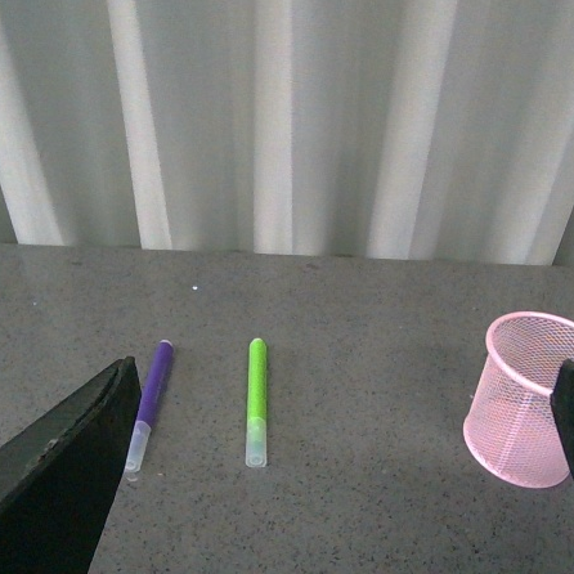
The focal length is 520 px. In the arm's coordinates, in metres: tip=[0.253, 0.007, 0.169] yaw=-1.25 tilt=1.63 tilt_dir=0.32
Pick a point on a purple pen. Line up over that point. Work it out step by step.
Purple pen: pixel (153, 399)
Spot straight below the gripper: below the picture
Gap right in the picture ~ -0.120 m
Gap up in the picture ~ 0.256 m
Picture right, in the arm's axes = (cos(yaw), sin(yaw)) = (cos(-1.25), sin(-1.25)) = (0.315, -0.949)
Picture up, in the arm's axes = (-sin(yaw), cos(yaw)) = (0.949, 0.315)
Move = gap right * picture right + gap up * picture up = -0.120 * (0.315, -0.949) + 0.256 * (0.949, 0.315) = (0.205, 0.195) m
Target = tip + move = (0.253, 0.007) + (0.205, 0.195) = (0.458, 0.202) m
Distance to move = sqrt(0.205**2 + 0.195**2) = 0.283 m
Already lined up (within 0.02 m)? 0.283 >= 0.02, so no
